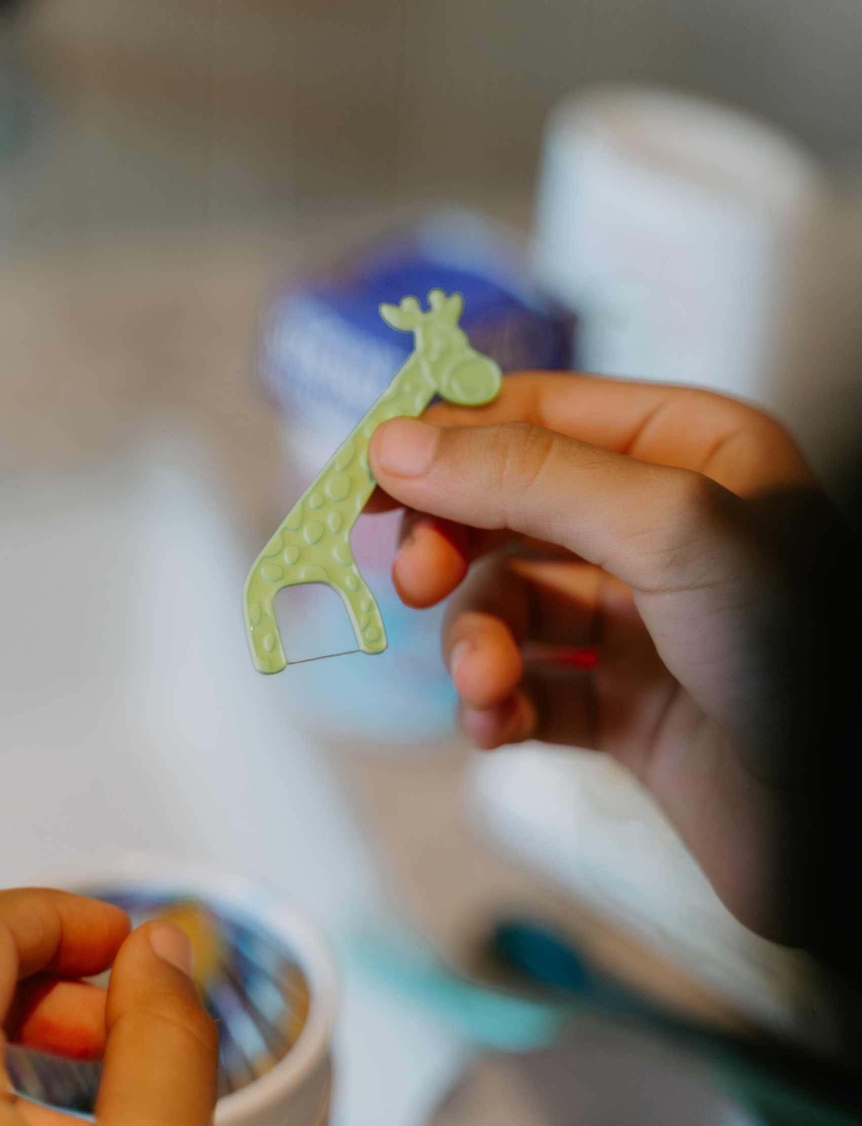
The range from the camera to the white bottle is 42.1 centimeters.
The range from the camera to the blurred blue package is 40.5 centimeters.
The range from the camera to the green plastic is 29.3 centimeters.
The range from the camera to pixel 429,803 is 44.0 centimeters.
The range from the camera to pixel 603,644 is 35.7 centimeters.
